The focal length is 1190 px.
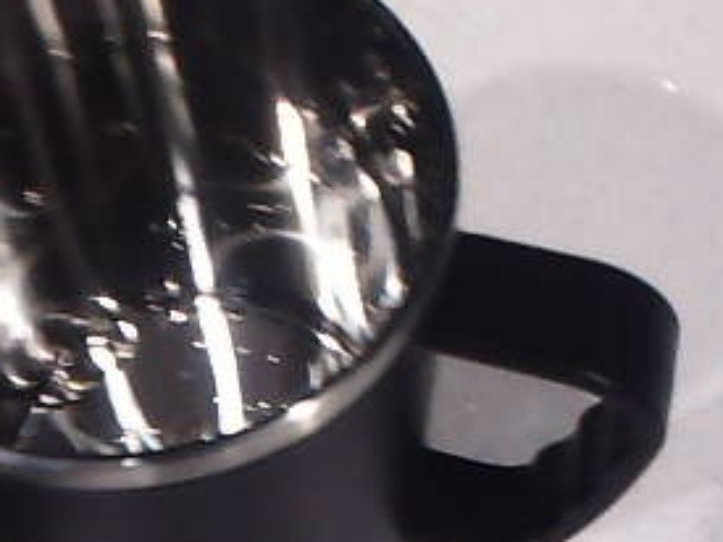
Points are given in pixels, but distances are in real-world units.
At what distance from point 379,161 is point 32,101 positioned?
0.180 feet

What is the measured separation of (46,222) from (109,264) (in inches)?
0.68

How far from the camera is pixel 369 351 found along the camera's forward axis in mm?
137

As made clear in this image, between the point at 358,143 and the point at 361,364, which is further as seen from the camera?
the point at 358,143

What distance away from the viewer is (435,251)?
0.140 meters

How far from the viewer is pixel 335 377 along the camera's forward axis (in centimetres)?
13.6

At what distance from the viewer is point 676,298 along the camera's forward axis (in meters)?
0.266

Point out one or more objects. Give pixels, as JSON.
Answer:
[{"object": "mug", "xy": [159, 290]}]

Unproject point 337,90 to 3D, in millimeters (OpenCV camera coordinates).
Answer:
(-3, -26, 171)

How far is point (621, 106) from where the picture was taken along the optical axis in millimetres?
293

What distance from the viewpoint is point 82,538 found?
0.146 meters

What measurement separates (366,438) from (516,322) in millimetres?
24

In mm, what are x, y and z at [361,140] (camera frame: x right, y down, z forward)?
(0, -19, 172)

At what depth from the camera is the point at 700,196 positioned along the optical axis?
0.280 m

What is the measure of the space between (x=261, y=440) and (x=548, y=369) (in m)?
0.038

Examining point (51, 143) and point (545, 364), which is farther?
point (51, 143)

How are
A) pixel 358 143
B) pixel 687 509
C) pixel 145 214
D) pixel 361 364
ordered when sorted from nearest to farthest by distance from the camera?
1. pixel 361 364
2. pixel 358 143
3. pixel 145 214
4. pixel 687 509

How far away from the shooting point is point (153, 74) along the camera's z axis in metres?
0.184
